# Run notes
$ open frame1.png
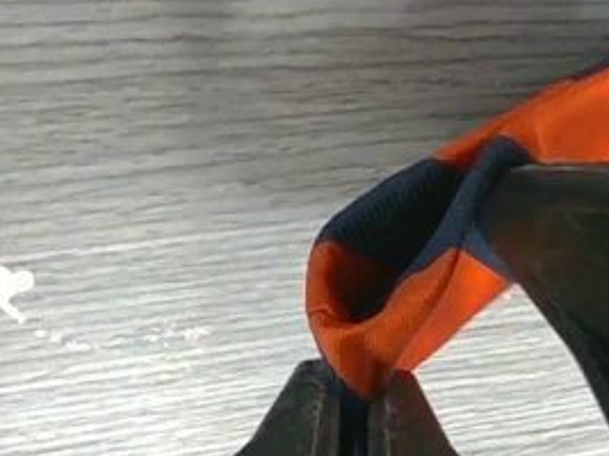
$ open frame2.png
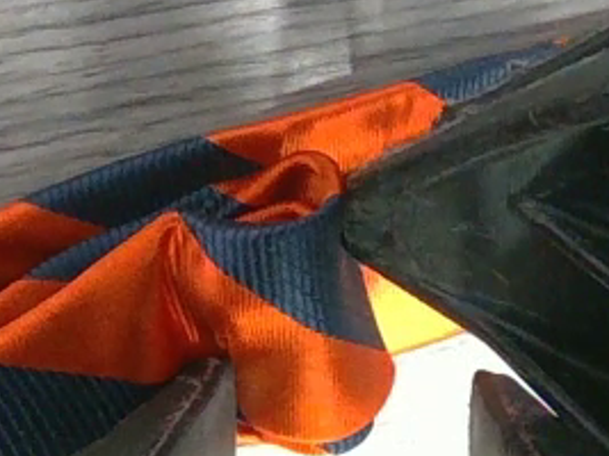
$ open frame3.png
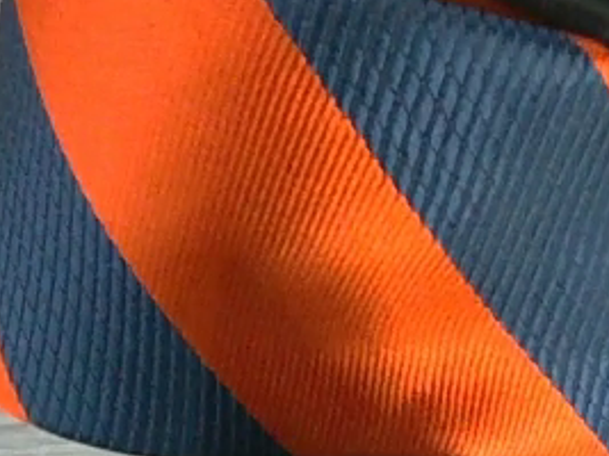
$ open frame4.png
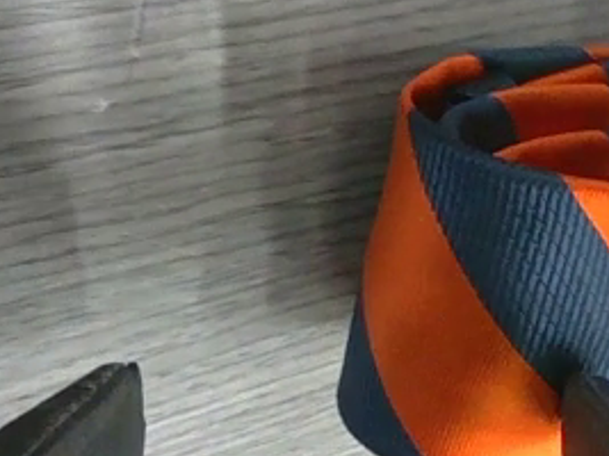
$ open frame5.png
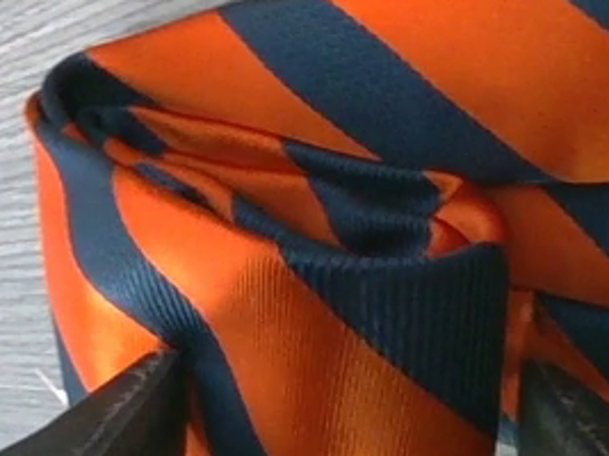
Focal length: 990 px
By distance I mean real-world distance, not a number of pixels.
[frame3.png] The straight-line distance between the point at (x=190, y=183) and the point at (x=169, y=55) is 11 millimeters.
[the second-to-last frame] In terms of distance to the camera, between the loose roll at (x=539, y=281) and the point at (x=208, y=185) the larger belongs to the point at (x=208, y=185).
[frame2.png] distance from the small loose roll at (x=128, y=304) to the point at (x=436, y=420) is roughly 90 millimeters
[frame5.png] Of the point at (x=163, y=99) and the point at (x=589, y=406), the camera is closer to the point at (x=589, y=406).
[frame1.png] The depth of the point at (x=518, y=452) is 240 millimeters.
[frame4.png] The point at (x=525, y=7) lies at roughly 176 millimeters from the camera.
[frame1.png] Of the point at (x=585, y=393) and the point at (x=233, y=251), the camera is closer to the point at (x=233, y=251).
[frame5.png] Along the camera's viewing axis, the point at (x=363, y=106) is 139 millimeters out.
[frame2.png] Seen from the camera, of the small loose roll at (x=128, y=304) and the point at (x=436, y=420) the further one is the point at (x=436, y=420).
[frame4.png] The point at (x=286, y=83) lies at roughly 162 millimeters from the camera.
